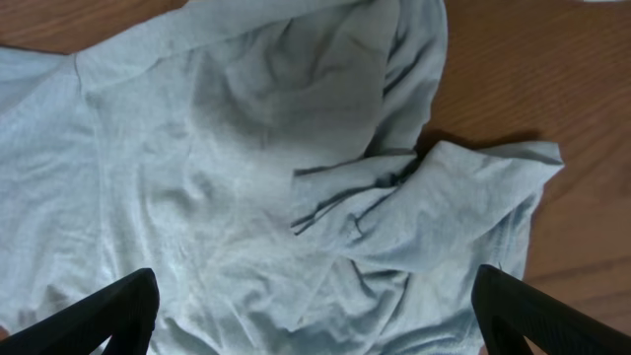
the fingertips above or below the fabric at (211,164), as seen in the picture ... below
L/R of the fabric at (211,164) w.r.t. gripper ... left
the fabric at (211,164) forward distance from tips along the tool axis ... 0.15 m
